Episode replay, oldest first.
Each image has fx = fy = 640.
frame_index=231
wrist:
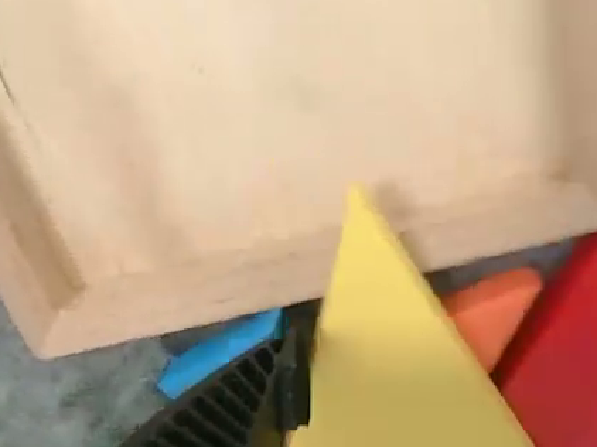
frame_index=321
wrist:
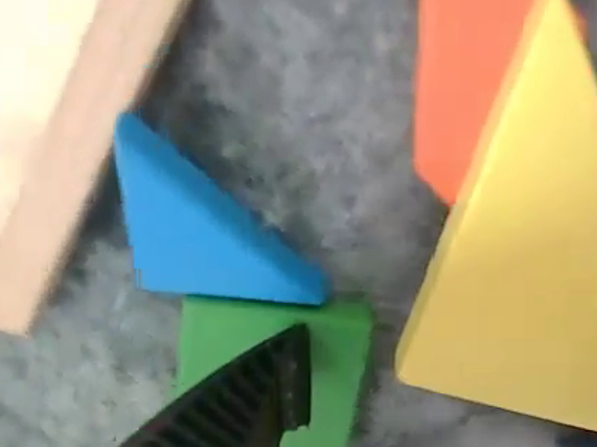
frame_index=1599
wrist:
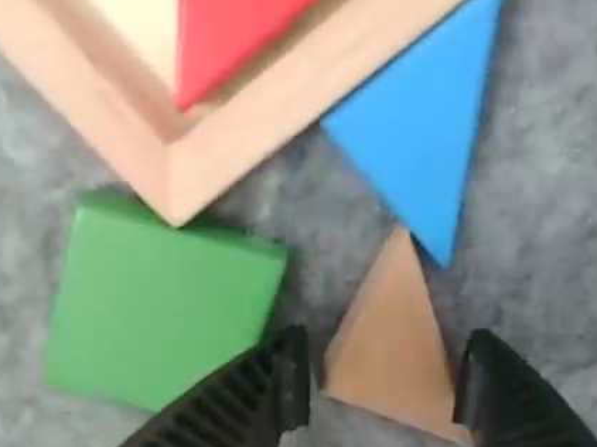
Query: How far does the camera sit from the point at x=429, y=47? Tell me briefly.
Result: Its depth is about 9.9 cm.
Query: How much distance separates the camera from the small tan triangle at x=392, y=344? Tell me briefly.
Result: Depth: 11.9 cm.
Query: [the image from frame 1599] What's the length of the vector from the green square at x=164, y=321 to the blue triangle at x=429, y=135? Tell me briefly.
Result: About 5.7 cm, straight-line.
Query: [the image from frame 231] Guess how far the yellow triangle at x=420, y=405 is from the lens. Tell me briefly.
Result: I'd say 12.9 cm.
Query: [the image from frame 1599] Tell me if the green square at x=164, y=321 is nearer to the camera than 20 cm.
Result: Yep.
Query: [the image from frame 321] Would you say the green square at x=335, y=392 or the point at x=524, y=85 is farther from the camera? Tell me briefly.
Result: That's the green square at x=335, y=392.
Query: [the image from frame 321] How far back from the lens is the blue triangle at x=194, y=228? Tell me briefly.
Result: The depth is 11.0 cm.
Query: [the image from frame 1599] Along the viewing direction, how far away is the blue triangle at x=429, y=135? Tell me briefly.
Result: The depth is 10.4 cm.
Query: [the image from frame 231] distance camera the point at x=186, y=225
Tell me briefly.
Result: Looks like 13.2 cm.
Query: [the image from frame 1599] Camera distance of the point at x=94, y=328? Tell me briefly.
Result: Approximately 11.7 cm.
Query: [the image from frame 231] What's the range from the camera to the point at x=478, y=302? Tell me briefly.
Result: Maybe 13.0 cm.
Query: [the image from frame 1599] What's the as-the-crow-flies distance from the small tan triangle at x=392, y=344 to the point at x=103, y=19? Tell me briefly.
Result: Just about 7.4 cm.
